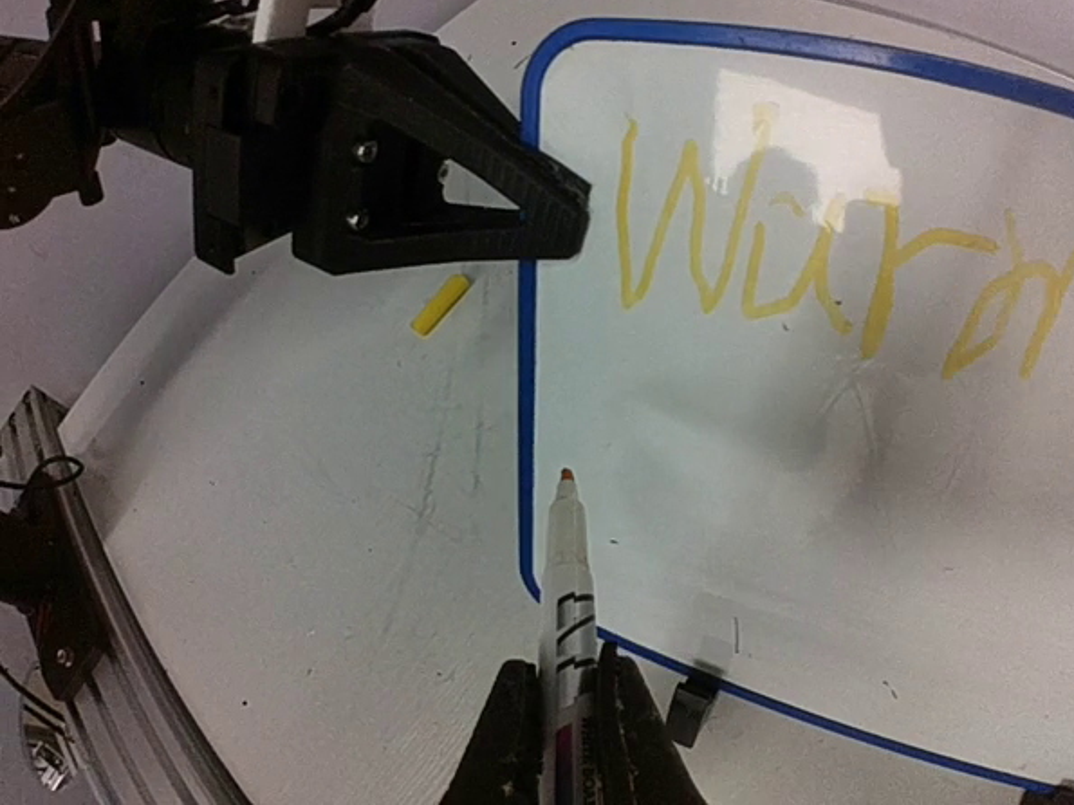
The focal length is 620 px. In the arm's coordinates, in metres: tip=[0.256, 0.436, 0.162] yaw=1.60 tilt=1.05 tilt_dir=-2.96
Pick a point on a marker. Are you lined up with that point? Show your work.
Marker: pixel (567, 652)
Going straight down, the gripper lands at: (668, 702)
Gap right in the picture: about 0.000 m
Gap up in the picture: about 0.004 m
Picture right, in the arm's axes = (cos(yaw), sin(yaw)) = (cos(1.60), sin(1.60)) = (-0.029, 1.000)
Picture up, in the arm's axes = (-sin(yaw), cos(yaw)) = (-1.000, -0.029)
Move = gap right * picture right + gap up * picture up = 0.000 * (-0.029, 1.000) + 0.004 * (-1.000, -0.029) = (-0.004, 0.000) m
New position = tip + move = (0.256, 0.436) + (-0.004, 0.000) = (0.252, 0.436) m
Distance to move = sqrt((-0.004)^2 + 0.000^2) = 0.004 m
Lined up (within 0.02 m)? 0.004 < 0.02, so yes
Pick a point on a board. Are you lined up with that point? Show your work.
Board: pixel (836, 370)
Going straight down, the gripper lands at: (668, 702)
Gap right in the picture: about 0.058 m
Gap up in the picture: about 0.068 m
Picture right, in the arm's axes = (cos(yaw), sin(yaw)) = (cos(1.60), sin(1.60)) = (-0.029, 1.000)
Picture up, in the arm's axes = (-sin(yaw), cos(yaw)) = (-1.000, -0.029)
Move = gap right * picture right + gap up * picture up = 0.058 * (-0.029, 1.000) + 0.068 * (-1.000, -0.029) = (-0.070, 0.056) m
New position = tip + move = (0.256, 0.436) + (-0.070, 0.056) = (0.186, 0.492) m
Distance to move = sqrt((-0.070)^2 + 0.056^2) = 0.090 m
Lined up (within 0.02 m)? 0.090 >= 0.02, so no
